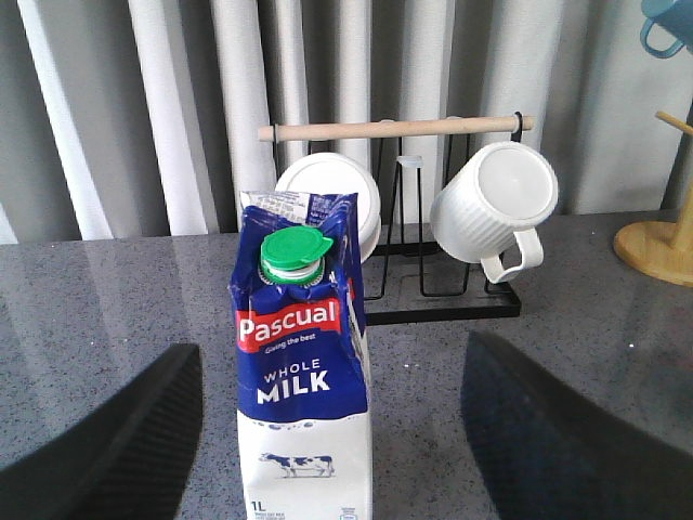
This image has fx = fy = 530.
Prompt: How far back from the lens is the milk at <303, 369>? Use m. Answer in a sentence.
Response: The estimated depth of the milk at <303, 369> from the camera is 0.255 m.

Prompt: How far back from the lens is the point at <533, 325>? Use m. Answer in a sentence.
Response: The estimated depth of the point at <533, 325> from the camera is 0.499 m.

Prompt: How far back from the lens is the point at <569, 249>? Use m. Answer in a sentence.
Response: The estimated depth of the point at <569, 249> from the camera is 0.624 m.

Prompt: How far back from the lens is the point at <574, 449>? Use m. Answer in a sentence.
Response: The estimated depth of the point at <574, 449> from the camera is 0.073 m.

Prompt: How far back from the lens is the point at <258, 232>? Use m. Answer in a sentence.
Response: The estimated depth of the point at <258, 232> from the camera is 0.260 m.

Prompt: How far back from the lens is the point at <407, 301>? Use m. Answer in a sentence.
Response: The estimated depth of the point at <407, 301> from the camera is 0.528 m.

